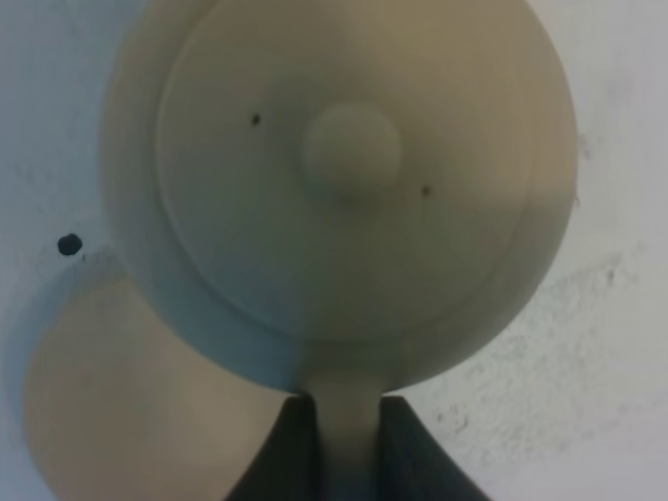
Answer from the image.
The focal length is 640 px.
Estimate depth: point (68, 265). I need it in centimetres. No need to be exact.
The depth of point (68, 265) is 21 cm.
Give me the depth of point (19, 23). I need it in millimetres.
Point (19, 23) is at a depth of 186 mm.
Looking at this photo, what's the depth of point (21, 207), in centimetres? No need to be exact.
Point (21, 207) has a depth from the camera of 20 cm.
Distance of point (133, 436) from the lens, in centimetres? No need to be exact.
In camera coordinates, point (133, 436) has a depth of 21 cm.
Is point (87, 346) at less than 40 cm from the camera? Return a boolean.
True
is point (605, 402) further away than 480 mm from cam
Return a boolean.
False
